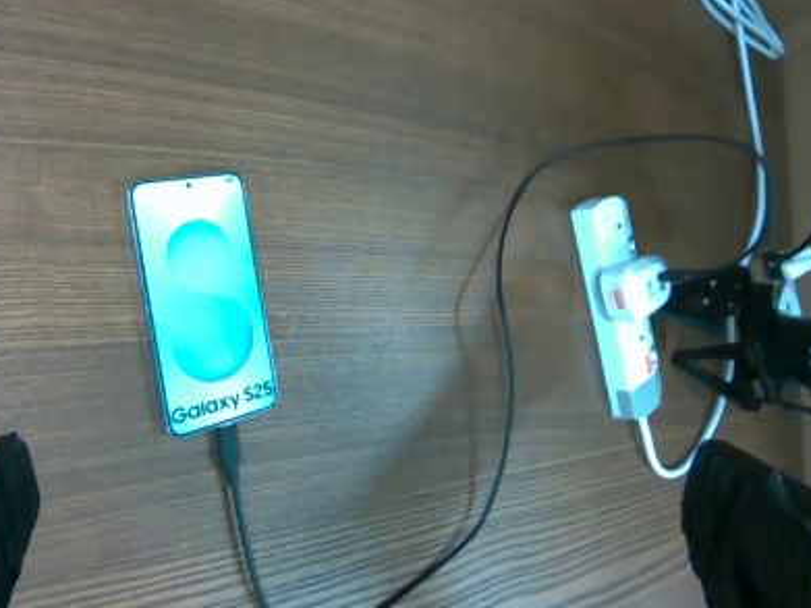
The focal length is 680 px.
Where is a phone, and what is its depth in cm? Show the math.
Pixel: (196, 254)
Edge pixels: (182, 176), (224, 421)
Size in pixels = sqrt((224 - 182)**2 + (421 - 176)**2) = 249 px
Actual size ~ 14.3 cm
Depth = focal length * actual size / size in pixels = 680 * 14.3 / 249 = 39.1 cm
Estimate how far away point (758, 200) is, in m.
0.816
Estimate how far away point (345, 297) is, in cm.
45.2
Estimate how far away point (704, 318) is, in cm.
59.9
